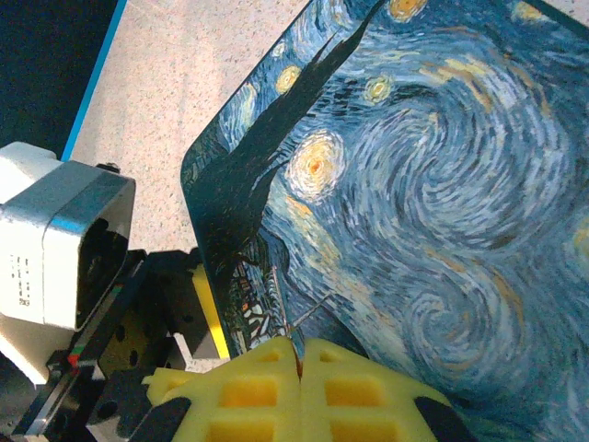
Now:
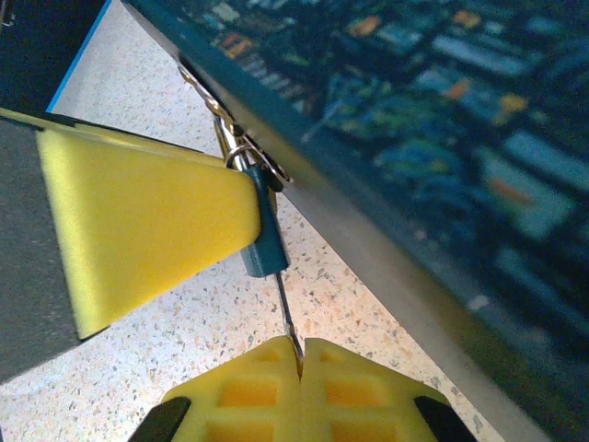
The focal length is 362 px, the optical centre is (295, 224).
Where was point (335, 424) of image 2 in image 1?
on the gripper
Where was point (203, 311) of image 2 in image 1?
hidden
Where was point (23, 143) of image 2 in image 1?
out of view
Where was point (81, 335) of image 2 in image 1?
moved
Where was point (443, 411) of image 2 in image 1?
on the gripper
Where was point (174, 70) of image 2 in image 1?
[189, 134]
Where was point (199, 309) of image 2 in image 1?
hidden
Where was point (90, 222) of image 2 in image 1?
out of view
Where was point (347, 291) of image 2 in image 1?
hidden
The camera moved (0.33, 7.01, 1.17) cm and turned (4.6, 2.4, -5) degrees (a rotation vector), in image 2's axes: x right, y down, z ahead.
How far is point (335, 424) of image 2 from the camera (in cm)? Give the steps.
In image 1: it moves with the camera, so can't triangulate
Depth by eye ≈ 5.7 cm
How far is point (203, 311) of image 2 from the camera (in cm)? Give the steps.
In image 1: hidden, so can't triangulate
Depth by eye ≈ 18.5 cm
